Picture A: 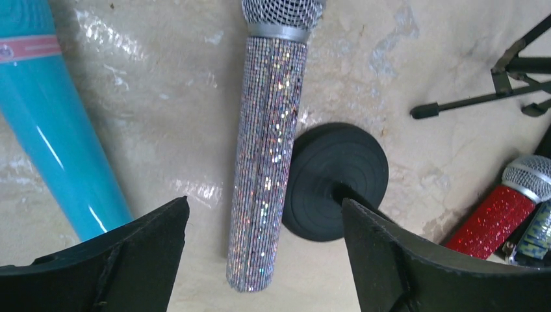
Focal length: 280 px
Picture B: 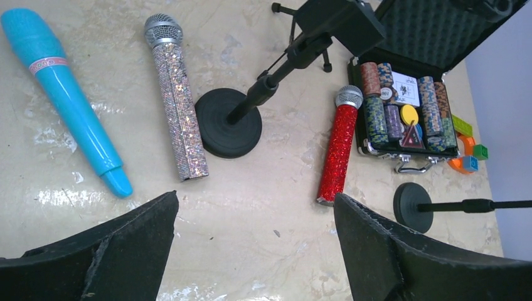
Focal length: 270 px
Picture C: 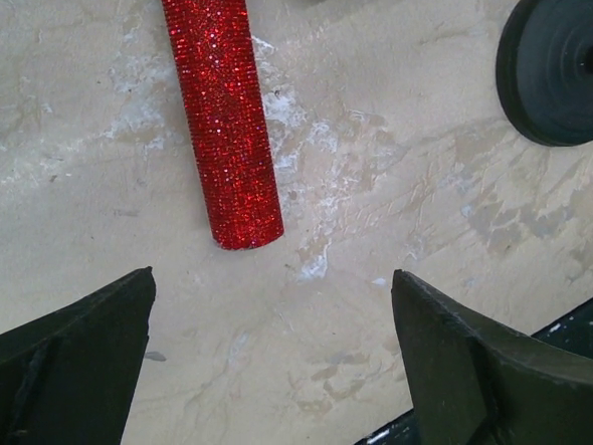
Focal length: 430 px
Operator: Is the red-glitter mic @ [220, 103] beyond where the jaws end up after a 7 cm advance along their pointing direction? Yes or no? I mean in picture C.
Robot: Yes.
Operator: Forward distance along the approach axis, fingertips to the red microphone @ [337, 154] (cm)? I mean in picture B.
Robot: 22.5 cm.
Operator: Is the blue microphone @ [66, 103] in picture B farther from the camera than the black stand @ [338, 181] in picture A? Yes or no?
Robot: Yes.
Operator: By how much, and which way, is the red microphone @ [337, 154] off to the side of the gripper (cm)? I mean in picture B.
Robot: 12.5 cm right.
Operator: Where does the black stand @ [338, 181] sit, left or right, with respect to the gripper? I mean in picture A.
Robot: Right.
